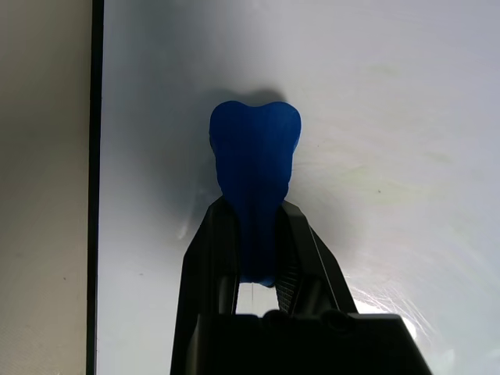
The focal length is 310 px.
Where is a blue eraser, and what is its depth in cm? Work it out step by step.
Position in the image: (254, 140)
Edges: (252, 282), (255, 107)
Apparent size = √((255 - 252)² + (282 - 107)²) = 175 px
Physical size ≈ 6.9 cm
Distance from the camera = focal length × physical size / apparent size = 310 × 6.9 / 175 = 12.2 cm
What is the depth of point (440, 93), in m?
0.139
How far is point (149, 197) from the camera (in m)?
0.155
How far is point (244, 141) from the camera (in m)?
0.122
